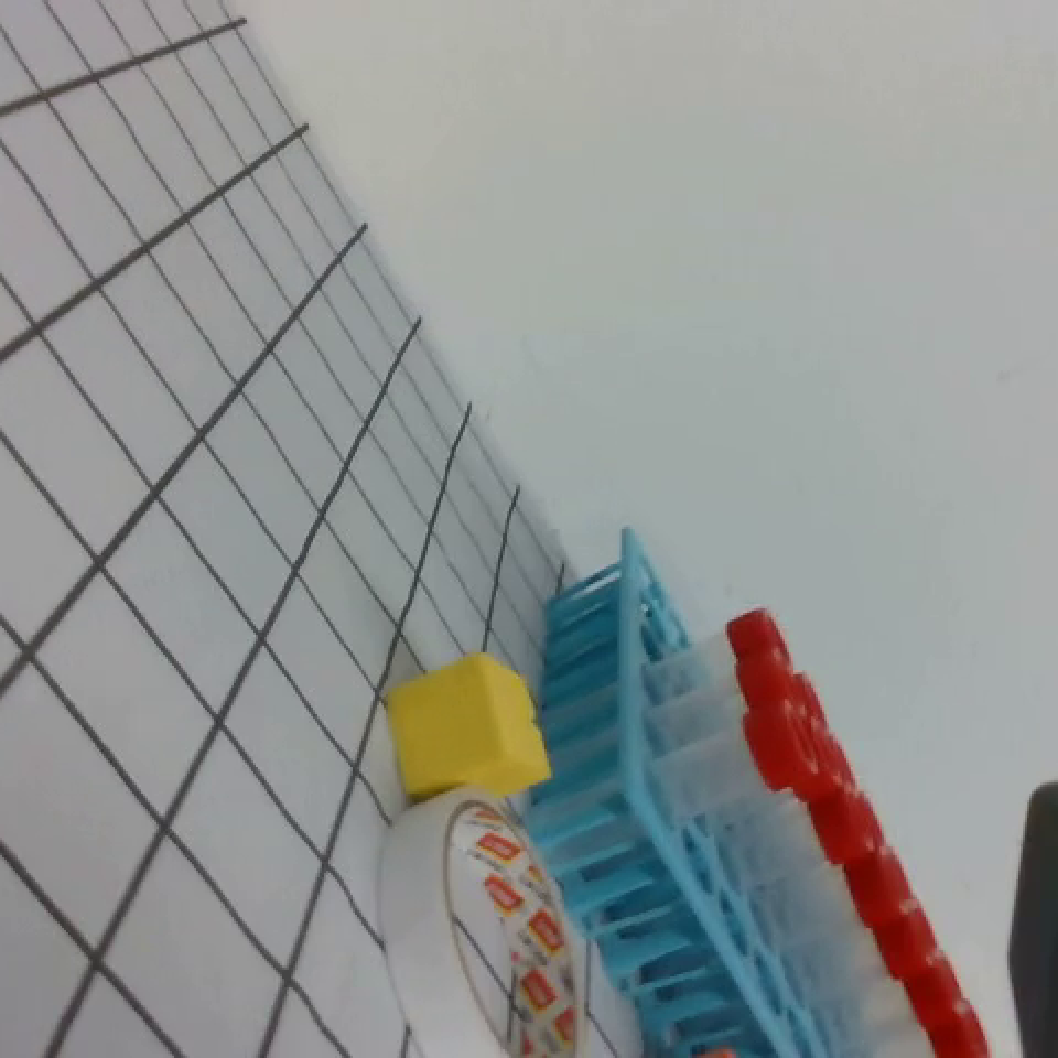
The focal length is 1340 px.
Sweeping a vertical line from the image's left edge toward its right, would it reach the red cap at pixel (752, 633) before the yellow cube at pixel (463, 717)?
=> No
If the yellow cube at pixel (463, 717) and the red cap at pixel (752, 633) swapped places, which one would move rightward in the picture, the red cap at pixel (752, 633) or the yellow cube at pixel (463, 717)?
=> The yellow cube
